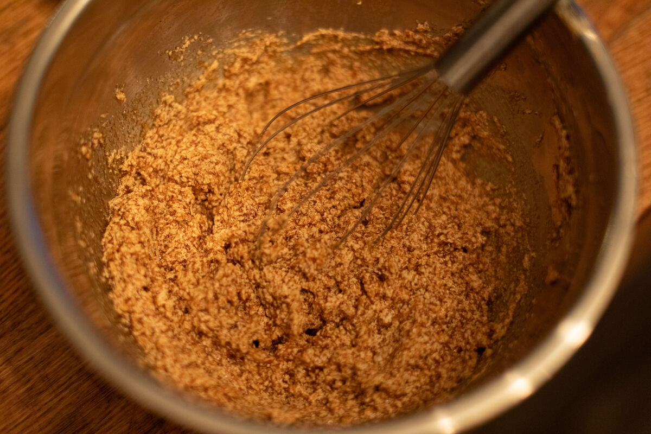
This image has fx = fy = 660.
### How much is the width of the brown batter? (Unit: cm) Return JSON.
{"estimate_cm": 16.7}

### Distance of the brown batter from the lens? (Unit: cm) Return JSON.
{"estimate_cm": 26.1}

